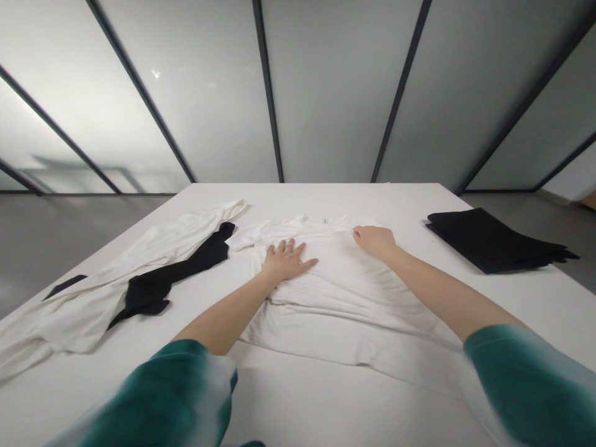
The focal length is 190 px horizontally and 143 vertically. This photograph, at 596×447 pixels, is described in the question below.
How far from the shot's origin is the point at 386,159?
192.2 centimetres

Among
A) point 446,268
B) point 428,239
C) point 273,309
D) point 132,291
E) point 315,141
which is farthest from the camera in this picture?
point 315,141

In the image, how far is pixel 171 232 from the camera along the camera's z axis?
59.5cm

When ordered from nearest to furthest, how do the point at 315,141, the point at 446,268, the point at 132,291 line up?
1. the point at 132,291
2. the point at 446,268
3. the point at 315,141

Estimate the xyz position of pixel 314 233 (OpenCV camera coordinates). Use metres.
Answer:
(0.051, 0.042, 0.590)

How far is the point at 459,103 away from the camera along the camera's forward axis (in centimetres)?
149.2

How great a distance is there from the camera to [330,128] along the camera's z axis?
1.730 metres

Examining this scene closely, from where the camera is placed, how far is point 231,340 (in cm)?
32.0

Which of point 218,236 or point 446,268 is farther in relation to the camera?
point 218,236

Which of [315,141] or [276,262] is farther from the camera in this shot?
[315,141]

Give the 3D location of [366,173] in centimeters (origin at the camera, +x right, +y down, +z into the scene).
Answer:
(74.9, -71.7, 207.1)

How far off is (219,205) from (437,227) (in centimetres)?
76.4

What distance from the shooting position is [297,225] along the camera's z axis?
2.078 feet

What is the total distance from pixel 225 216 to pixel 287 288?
0.408m

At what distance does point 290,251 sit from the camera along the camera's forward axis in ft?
1.676

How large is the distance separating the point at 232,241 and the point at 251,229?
78 mm

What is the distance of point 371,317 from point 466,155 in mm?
2395

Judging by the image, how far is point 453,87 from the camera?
1.422m

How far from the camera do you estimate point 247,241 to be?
57.6 centimetres

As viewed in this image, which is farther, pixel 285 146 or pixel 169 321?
pixel 285 146

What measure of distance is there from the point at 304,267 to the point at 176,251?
345mm

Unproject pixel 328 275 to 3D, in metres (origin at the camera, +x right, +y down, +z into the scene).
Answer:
(0.074, 0.163, 0.453)

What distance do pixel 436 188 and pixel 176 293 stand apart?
1.102 metres
